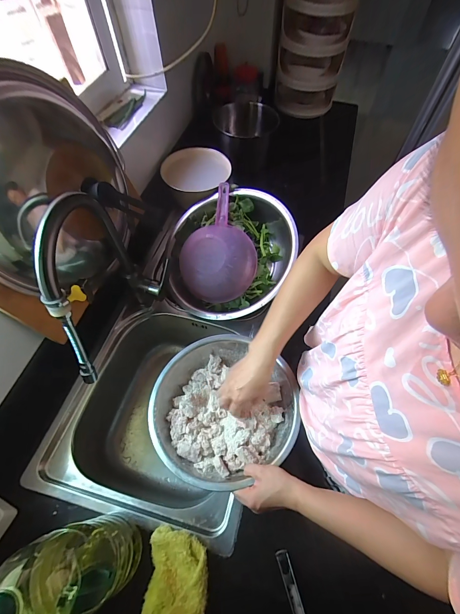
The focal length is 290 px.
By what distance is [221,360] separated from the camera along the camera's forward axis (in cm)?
64.1

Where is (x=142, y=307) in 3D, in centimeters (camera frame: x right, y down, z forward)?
(-22.3, 0.3, 75.5)

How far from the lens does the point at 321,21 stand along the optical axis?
4.458 ft

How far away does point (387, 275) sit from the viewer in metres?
0.31

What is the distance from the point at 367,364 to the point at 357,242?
0.486 ft

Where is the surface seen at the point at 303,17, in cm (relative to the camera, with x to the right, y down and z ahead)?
(31.1, -120.1, 125.2)

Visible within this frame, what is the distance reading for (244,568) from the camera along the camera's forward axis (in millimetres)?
489

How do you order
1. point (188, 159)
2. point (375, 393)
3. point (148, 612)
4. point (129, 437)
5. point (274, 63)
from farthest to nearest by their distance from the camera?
point (274, 63) > point (188, 159) > point (129, 437) > point (148, 612) > point (375, 393)

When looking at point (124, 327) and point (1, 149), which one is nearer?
point (1, 149)

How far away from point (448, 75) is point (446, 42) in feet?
1.66

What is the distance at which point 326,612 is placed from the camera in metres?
0.44

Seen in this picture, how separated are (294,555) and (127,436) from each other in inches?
18.97

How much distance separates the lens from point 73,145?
55.8 centimetres

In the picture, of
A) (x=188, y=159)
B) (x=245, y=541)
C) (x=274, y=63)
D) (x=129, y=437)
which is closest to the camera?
(x=245, y=541)

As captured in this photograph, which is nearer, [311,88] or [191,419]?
[191,419]

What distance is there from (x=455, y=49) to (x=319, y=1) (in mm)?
574

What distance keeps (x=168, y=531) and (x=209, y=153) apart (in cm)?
98.8

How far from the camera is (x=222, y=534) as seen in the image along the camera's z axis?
1.627 feet

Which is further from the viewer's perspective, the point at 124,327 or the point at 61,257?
the point at 124,327

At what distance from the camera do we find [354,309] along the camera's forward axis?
355mm

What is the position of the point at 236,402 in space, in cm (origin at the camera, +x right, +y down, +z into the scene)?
(1.2, 16.7, 50.0)

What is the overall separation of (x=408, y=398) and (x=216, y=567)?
46.4 centimetres

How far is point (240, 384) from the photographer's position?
0.50 metres
